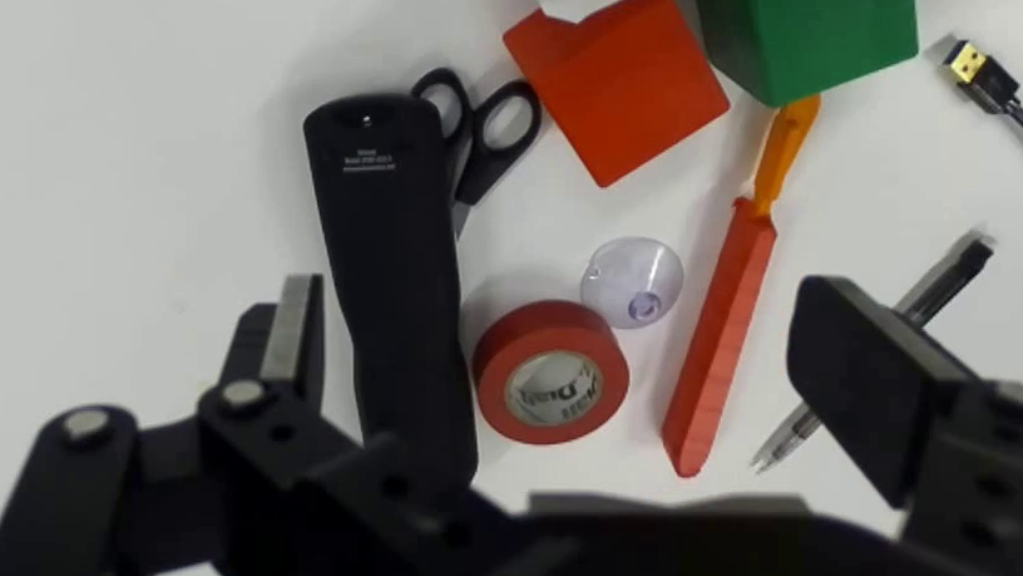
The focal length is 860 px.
In the comparison between the pen and the black elongated case, the closer to the camera is the black elongated case.
The red tape roll is approximately 2.6 in in width.
From the viewpoint of this photo, the red block is 10.8 in away.
Judging by eye, the red tape roll is 14.0 in from the camera.
